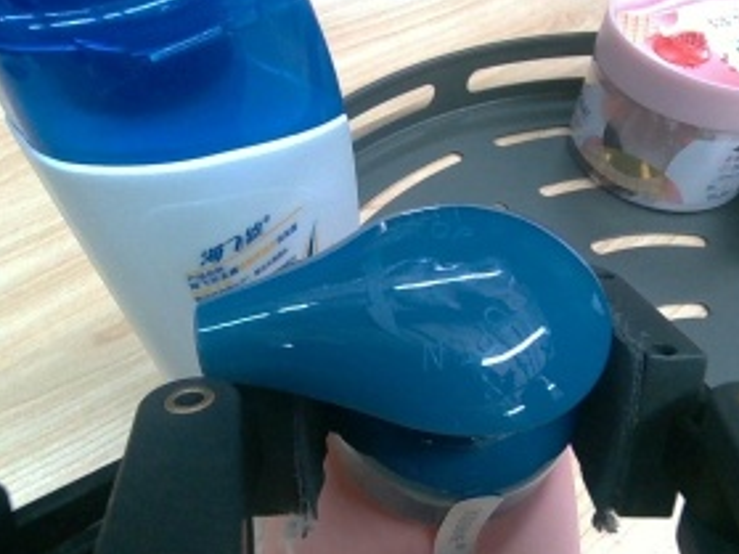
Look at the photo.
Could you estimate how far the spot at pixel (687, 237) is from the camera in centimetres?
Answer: 26.5
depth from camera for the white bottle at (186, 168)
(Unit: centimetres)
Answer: 8.6
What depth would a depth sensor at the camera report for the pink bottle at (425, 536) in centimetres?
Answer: 7.8
